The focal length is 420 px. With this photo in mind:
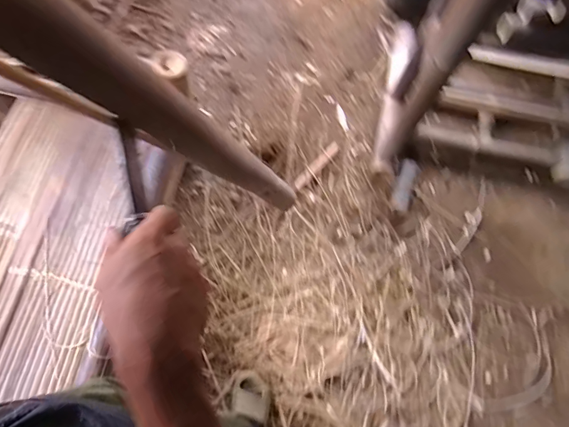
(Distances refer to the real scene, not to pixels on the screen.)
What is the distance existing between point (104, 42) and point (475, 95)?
1474 millimetres

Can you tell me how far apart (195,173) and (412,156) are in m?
0.768

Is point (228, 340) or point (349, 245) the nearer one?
point (228, 340)

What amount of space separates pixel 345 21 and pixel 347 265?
3.328 ft

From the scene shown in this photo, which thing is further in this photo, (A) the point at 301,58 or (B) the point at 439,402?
(A) the point at 301,58

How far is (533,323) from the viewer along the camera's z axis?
4.517 feet

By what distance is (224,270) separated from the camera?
1.358 m

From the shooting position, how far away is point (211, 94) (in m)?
1.572

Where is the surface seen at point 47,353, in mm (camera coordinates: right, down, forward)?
(-554, 327, 963)

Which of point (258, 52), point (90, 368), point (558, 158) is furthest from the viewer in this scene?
point (258, 52)

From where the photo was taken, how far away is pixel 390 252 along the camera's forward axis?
144.7cm

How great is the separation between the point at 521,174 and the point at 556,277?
1.218 ft

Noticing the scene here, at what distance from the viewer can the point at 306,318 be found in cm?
129.9

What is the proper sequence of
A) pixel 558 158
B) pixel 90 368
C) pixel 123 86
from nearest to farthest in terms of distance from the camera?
pixel 123 86, pixel 90 368, pixel 558 158

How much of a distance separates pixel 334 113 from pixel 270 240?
54.7 cm

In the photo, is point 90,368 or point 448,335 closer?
point 90,368

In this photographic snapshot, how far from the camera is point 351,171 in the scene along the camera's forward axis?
4.998ft

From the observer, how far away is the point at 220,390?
1250 millimetres

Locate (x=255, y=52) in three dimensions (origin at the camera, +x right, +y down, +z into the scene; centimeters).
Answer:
(-11.6, -64.1, 167.1)

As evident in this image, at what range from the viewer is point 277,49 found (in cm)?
165.8

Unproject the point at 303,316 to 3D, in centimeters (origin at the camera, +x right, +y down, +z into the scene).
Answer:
(5.6, 31.4, 128.7)

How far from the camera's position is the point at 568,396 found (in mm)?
1294

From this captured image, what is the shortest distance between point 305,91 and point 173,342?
1463 mm
